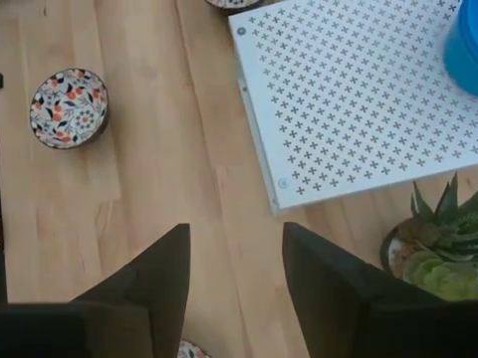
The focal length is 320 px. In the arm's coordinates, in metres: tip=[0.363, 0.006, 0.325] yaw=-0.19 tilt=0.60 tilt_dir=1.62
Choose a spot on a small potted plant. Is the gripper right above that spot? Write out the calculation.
Small potted plant: at (445, 248)
Spot straight below the gripper: (257, 249)
Error right in the picture ≈ 0.190 m
Error up in the picture ≈ -0.001 m
Picture right, in the arm's axes = (cos(yaw), sin(yaw)) = (cos(-0.19), sin(-0.19)) = (0.982, -0.189)
Picture up, in the arm's axes = (-sin(yaw), cos(yaw)) = (0.189, 0.982)
Move = error right · picture right + error up · picture up = 0.190 · (0.982, -0.189) + (-0.001) · (0.189, 0.982) = (0.186, -0.037) m
Target = tip + move = (0.363, 0.006) + (0.186, -0.037) = (0.549, -0.031) m
Length of the move = √(0.186² + (-0.037)²) = 0.190 m
Lined up (within 0.02 m)? 0.190 ≥ 0.02, so no
